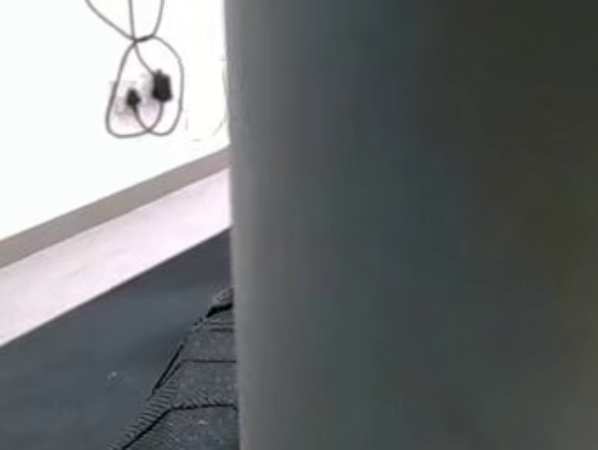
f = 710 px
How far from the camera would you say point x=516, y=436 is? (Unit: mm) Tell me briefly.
The depth is 45 mm.

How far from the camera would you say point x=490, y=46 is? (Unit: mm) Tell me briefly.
The depth is 36 mm.

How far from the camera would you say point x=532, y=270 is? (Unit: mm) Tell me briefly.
The depth is 40 mm.

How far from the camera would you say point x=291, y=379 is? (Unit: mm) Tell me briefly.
The depth is 51 mm.

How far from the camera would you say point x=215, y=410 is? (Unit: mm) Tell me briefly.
The depth is 70 mm.

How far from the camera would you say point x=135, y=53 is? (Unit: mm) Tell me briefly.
The depth is 1441 mm.

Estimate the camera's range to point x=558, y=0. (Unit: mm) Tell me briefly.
34 mm.

